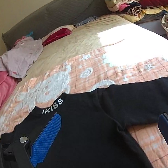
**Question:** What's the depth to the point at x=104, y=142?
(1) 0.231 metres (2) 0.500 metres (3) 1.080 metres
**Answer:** (1)

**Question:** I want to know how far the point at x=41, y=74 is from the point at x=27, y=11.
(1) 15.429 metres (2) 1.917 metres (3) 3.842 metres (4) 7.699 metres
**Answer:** (2)

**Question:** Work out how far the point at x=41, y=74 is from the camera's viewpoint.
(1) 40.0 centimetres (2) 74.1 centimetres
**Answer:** (2)

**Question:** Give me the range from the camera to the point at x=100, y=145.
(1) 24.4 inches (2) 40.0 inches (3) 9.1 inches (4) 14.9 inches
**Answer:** (3)

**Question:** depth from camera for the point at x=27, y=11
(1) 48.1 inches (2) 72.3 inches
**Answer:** (2)

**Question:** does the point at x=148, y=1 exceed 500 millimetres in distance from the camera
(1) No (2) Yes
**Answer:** (2)

